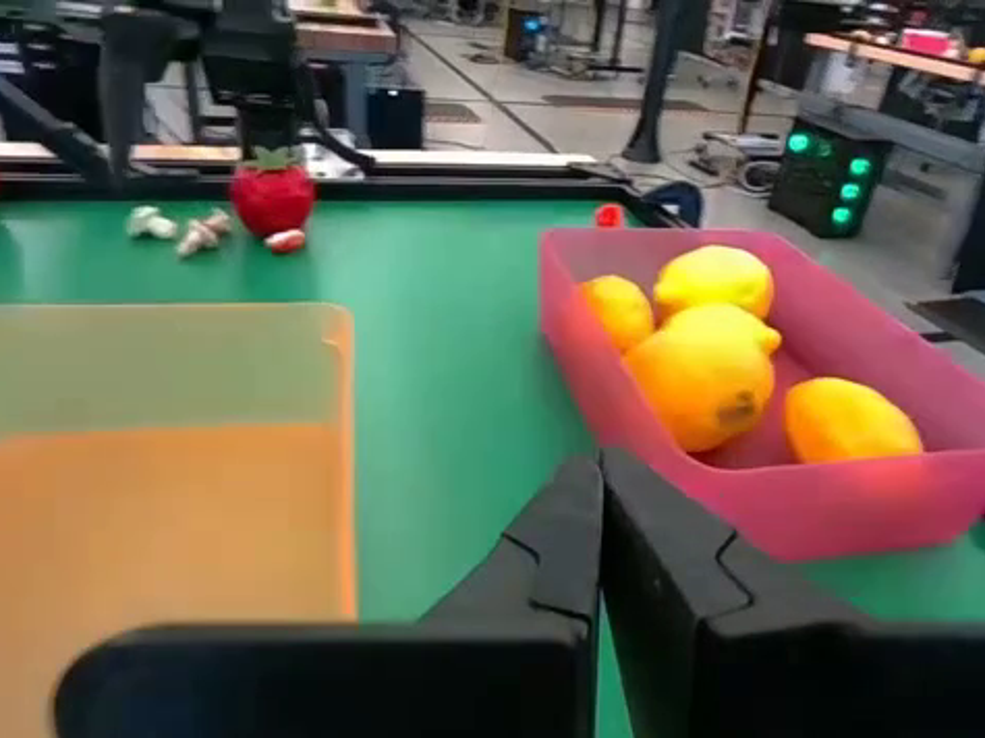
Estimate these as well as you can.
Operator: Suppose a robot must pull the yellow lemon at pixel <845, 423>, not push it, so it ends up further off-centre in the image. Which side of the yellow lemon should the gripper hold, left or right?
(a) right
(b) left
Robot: a
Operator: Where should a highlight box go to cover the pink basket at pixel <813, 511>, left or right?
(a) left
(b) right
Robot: b
